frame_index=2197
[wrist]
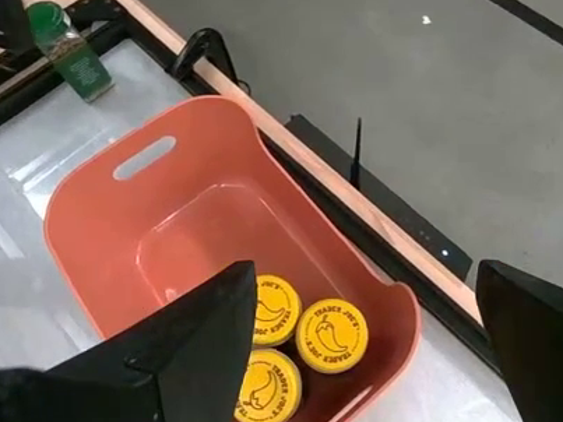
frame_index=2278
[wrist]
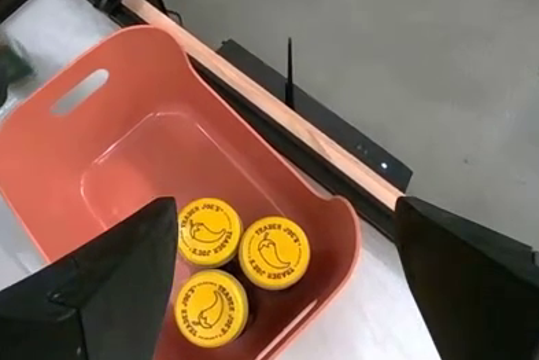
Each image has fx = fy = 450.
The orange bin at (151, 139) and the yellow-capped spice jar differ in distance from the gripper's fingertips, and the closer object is the yellow-capped spice jar.
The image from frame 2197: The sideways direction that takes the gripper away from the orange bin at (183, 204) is right.
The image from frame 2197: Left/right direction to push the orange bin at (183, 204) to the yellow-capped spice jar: right.
